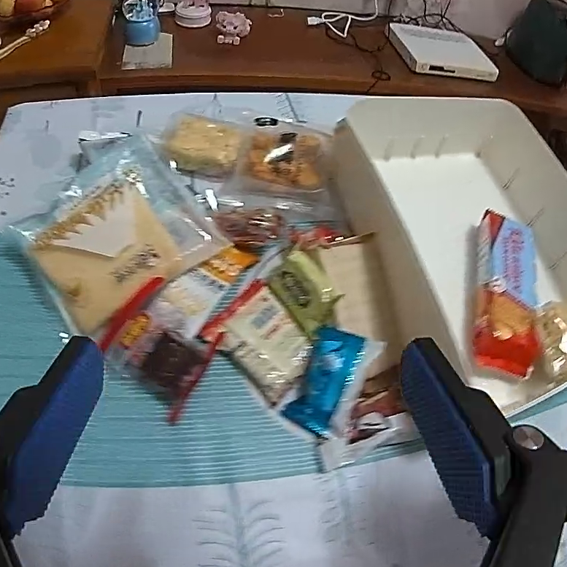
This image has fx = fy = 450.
- blue packet (x, y): (333, 378)
- the large pale sandwich-type packet @ (110, 243) observed depth: 33.7cm
- tabletop position in the image: (249, 554)
- pixel of the green packet: (298, 290)
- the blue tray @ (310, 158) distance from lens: Not in the image
